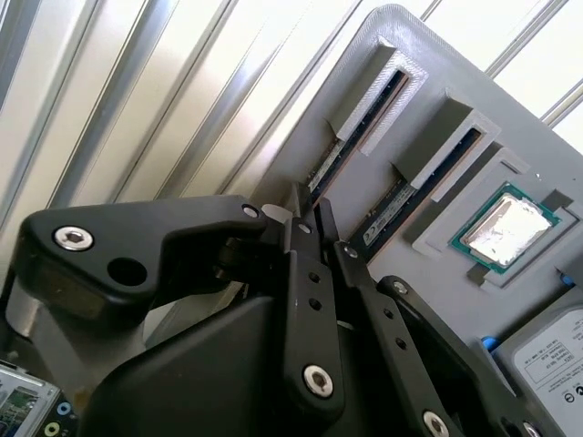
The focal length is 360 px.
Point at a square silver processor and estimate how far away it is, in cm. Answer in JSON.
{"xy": [513, 223], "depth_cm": 16.3}
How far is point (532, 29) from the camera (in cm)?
14.2
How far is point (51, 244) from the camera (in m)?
0.062
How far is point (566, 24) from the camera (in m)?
0.142
